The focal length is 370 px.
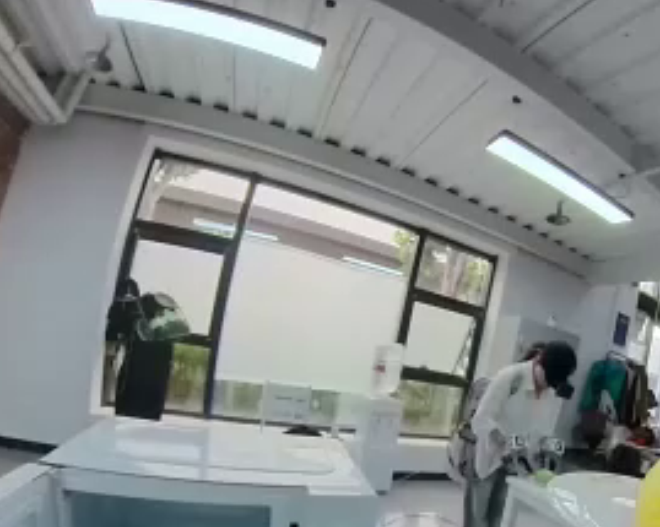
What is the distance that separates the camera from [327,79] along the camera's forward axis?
2708 mm

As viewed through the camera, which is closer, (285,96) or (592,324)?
(285,96)

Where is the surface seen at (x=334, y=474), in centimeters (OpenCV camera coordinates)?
(-1.3, 31.0, 52.3)

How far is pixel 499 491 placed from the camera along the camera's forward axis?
1.473 m

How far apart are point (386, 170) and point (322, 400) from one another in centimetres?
226.7

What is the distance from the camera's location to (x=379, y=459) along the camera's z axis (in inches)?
114.41

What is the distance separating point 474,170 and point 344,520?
3.202 m

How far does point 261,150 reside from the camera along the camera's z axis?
3634 millimetres

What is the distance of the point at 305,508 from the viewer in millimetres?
451

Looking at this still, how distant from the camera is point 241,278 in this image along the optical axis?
3700 millimetres

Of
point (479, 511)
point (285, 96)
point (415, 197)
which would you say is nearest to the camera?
point (479, 511)

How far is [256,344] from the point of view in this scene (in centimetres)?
361.5

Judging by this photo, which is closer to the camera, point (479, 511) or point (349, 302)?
point (479, 511)

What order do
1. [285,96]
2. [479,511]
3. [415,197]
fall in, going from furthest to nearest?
[415,197] → [285,96] → [479,511]

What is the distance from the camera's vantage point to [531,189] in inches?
121.09

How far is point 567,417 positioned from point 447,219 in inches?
109.37

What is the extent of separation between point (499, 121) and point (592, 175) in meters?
0.862

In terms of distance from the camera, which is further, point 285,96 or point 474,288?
point 474,288

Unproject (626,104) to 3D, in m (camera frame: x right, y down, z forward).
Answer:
(1.518, -1.052, 1.699)

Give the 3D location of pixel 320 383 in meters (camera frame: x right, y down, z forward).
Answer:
(-0.139, 1.139, 3.657)

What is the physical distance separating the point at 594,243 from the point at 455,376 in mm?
2219

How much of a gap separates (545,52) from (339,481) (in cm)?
216.2

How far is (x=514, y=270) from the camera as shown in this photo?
380.9cm
